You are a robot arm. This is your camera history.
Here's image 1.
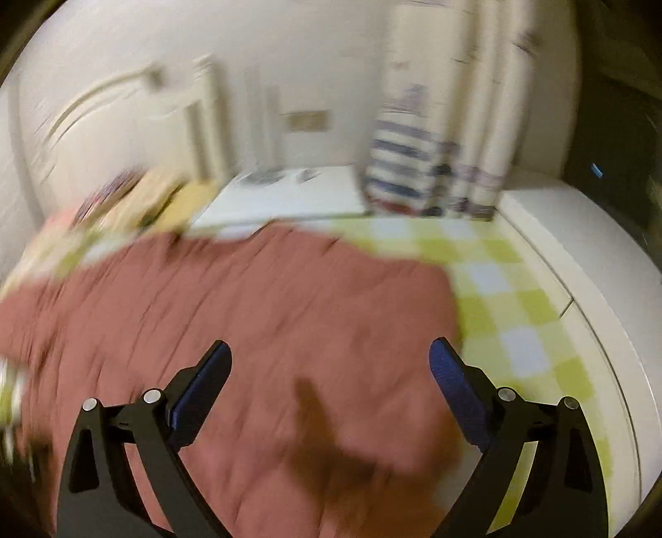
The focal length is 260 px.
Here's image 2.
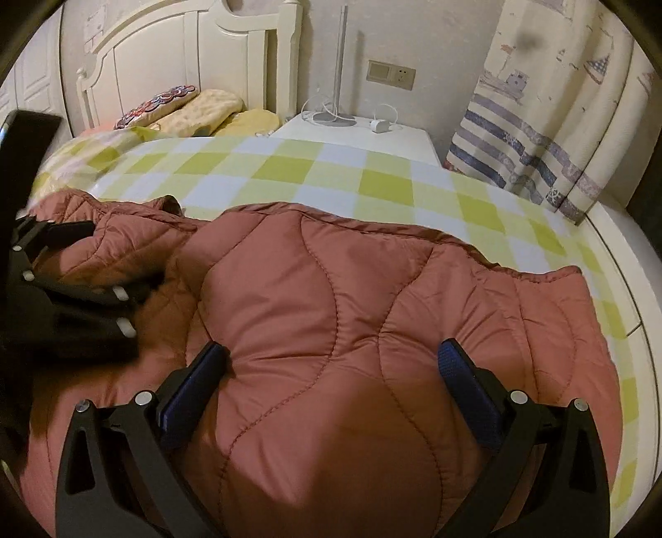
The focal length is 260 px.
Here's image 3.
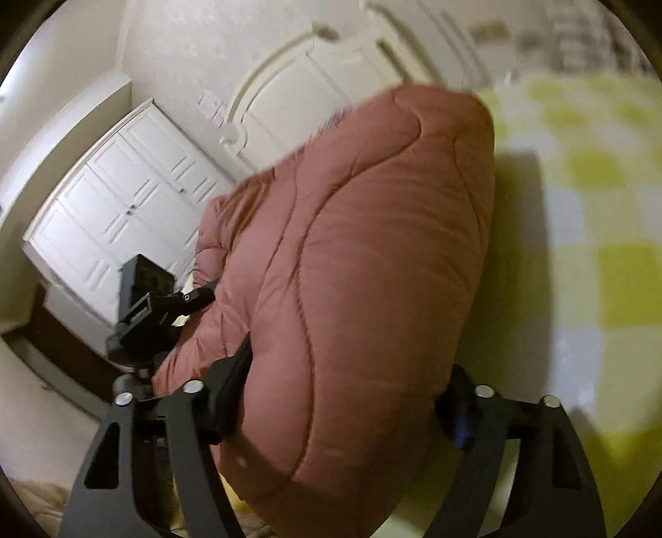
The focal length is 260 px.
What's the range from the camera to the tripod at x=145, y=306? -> 186 mm.
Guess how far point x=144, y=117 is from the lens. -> 1586 mm.
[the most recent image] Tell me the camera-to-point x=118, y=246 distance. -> 1571 mm.
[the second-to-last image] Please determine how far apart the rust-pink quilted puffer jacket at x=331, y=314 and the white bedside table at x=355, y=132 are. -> 794 mm.
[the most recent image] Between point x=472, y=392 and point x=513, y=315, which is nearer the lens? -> Point x=472, y=392.
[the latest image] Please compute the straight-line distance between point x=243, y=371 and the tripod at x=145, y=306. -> 163 mm.
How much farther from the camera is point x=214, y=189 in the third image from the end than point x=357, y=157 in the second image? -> 658 mm.
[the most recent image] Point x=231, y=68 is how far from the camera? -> 1154 mm.
